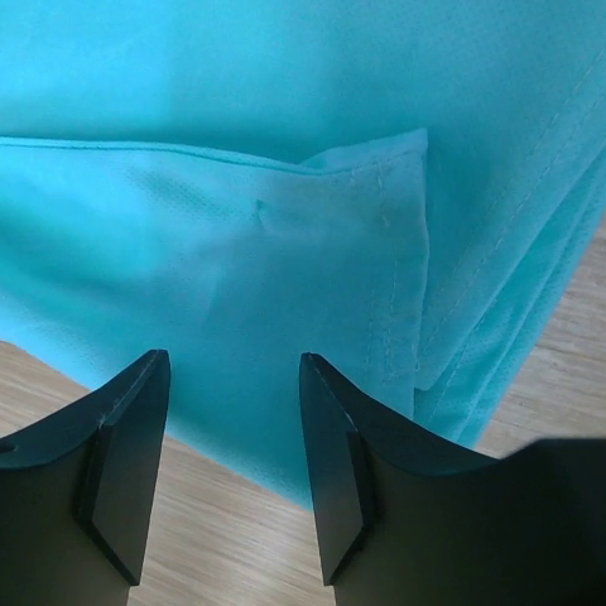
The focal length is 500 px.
the cloth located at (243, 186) sideways correction (millimetres; positive means right): +3
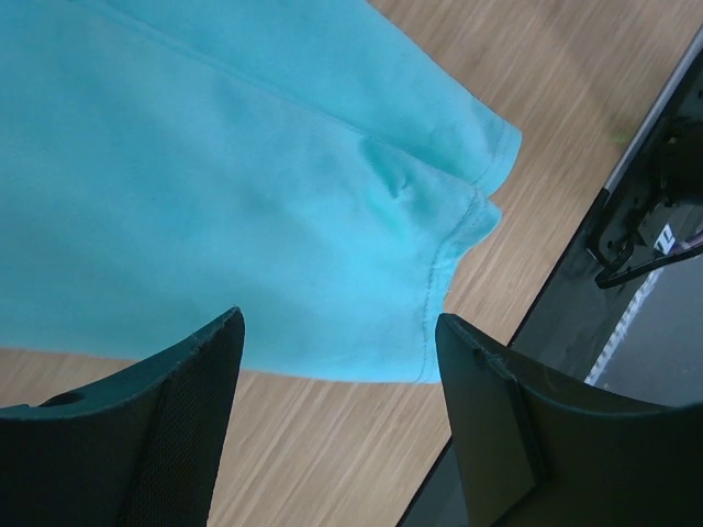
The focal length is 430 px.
the cloth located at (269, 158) sideways correction (millimetres; use signs: + is right): -34
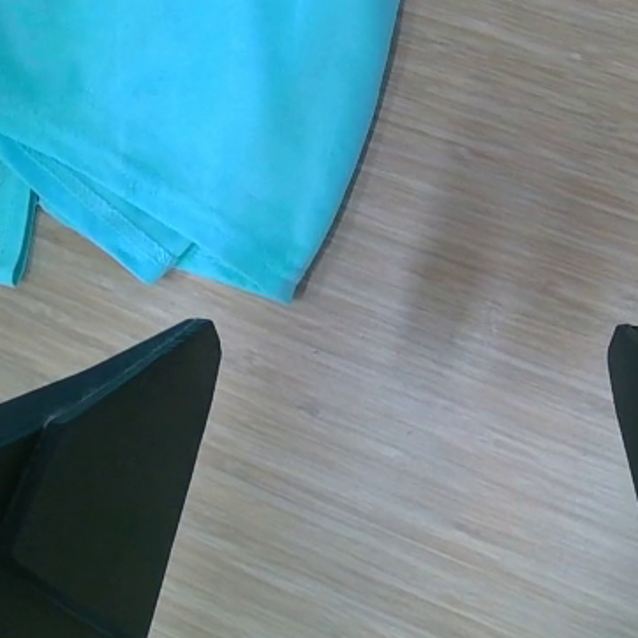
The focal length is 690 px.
the cloth located at (145, 22) sideways correction (millimetres; use signs: + is right): -108
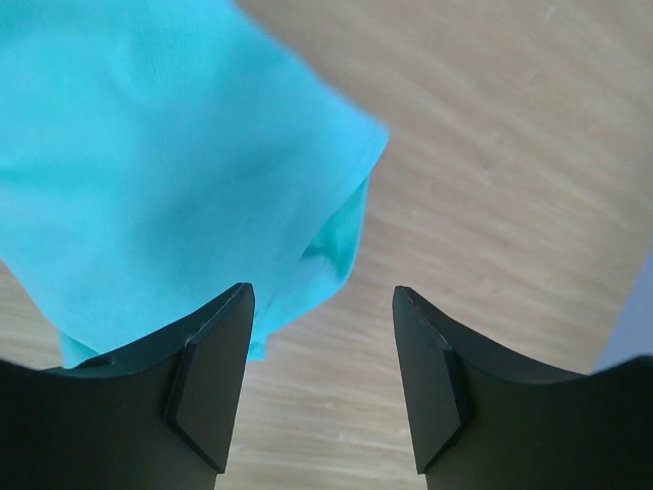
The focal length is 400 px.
the cloth located at (180, 162) sideways correction (millimetres; count right as positive): -66
